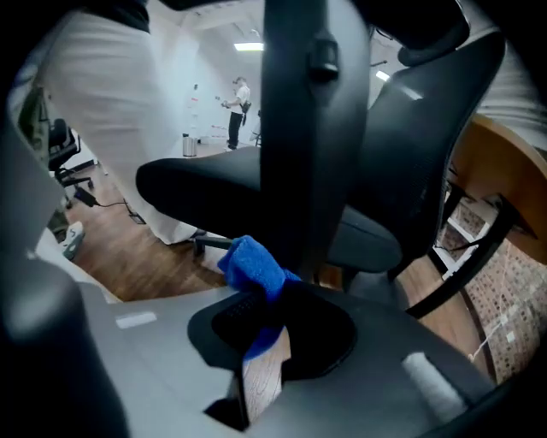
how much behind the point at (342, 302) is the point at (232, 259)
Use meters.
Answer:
0.031
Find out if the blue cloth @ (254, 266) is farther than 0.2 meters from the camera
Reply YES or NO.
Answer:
NO
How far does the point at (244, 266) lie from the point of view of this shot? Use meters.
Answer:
0.090
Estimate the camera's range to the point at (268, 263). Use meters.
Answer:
0.099
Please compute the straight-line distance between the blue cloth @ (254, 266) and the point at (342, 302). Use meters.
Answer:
0.064
